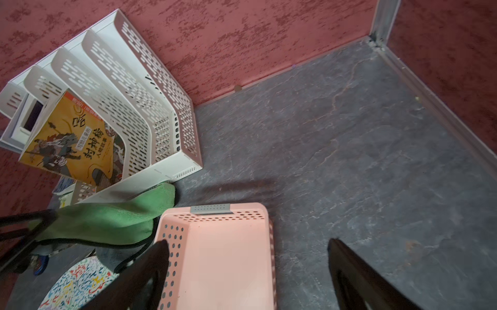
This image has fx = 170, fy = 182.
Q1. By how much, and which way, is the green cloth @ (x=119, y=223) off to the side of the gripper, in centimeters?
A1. left: 26.1

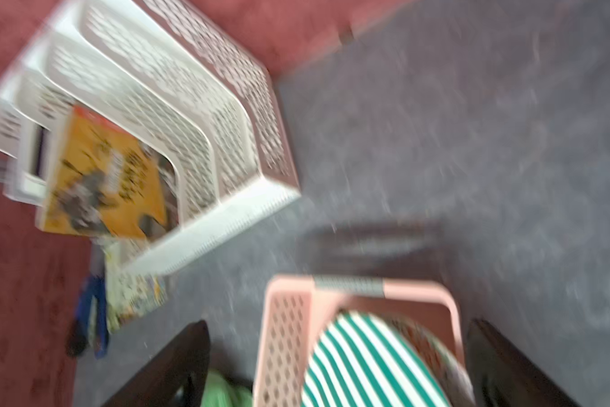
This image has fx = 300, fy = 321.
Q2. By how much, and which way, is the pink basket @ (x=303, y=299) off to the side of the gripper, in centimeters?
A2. left: 4.1

